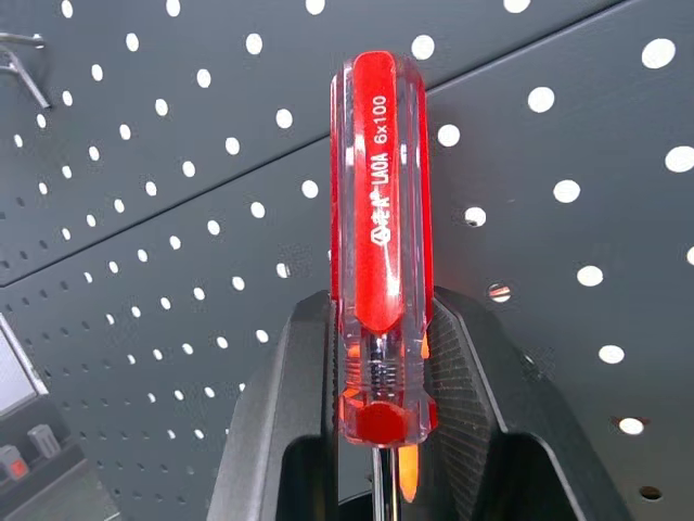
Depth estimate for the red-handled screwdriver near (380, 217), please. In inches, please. 3.4 in.
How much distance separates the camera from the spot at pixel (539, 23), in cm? 11.4 cm.
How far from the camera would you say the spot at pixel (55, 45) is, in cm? 18.9 cm.
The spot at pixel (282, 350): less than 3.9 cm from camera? No.
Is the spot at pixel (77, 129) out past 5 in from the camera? Yes.
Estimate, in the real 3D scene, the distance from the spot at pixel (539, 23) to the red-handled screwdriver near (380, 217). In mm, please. 77 mm.
